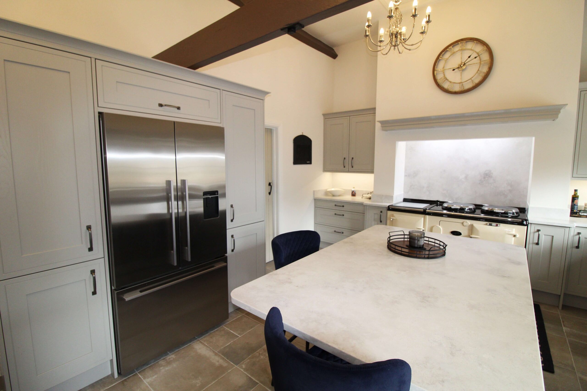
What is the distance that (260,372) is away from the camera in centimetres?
200

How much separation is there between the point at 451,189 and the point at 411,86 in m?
1.59

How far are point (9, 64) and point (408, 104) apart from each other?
13.1 feet

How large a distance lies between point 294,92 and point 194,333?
355 centimetres

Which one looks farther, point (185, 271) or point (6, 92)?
point (185, 271)

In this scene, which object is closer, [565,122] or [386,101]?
[565,122]

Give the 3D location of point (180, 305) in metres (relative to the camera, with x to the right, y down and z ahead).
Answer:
(-0.94, 0.92, 2.23)

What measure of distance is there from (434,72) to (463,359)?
3.72m

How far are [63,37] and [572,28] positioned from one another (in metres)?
4.51

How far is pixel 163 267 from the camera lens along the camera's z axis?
2.09m

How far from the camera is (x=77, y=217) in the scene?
68.3 inches

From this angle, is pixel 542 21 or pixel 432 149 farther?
pixel 432 149

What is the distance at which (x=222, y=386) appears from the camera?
189cm

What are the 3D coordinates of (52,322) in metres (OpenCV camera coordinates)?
(-1.51, 0.79, 1.67)

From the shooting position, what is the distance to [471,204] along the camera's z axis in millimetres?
3707

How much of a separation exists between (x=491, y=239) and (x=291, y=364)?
10.2 feet

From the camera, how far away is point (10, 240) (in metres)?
1.52

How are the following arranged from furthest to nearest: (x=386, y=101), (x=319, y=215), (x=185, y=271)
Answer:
(x=319, y=215), (x=386, y=101), (x=185, y=271)

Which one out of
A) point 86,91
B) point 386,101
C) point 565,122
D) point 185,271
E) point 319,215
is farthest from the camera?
point 319,215

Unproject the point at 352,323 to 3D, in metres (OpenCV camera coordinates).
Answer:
(0.22, 0.49, 1.02)

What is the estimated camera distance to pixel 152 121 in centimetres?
197

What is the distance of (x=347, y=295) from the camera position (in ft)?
4.08

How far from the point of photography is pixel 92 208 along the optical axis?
5.86ft
